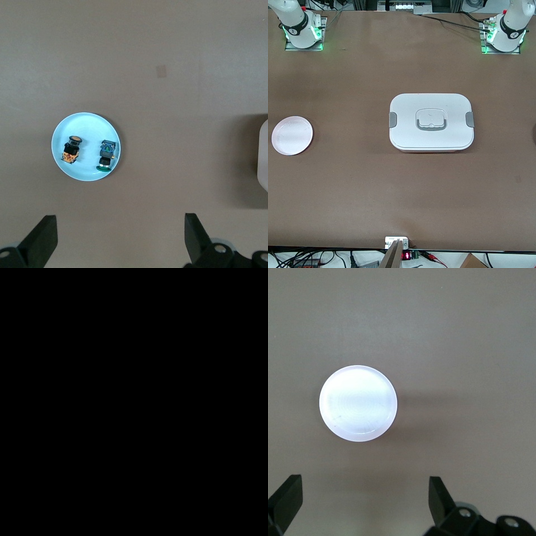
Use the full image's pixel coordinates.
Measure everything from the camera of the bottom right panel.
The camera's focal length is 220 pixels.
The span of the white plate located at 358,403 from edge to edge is 18.4 cm.
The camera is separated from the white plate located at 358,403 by 52.5 cm.
